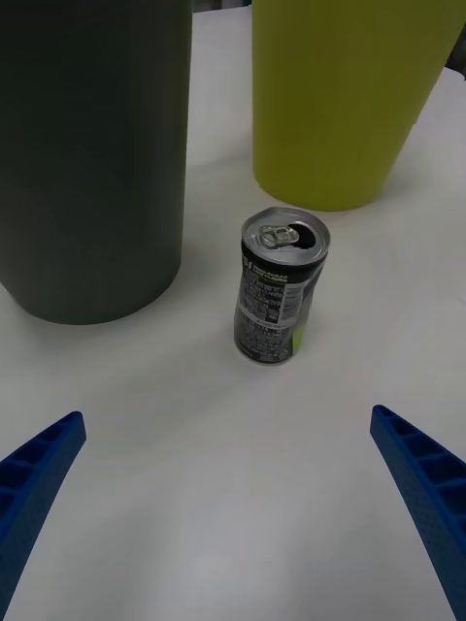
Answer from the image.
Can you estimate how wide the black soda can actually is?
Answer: 45 mm
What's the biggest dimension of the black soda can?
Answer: 111 mm
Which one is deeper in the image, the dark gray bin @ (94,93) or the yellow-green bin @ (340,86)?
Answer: the yellow-green bin
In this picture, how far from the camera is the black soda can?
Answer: 217 mm
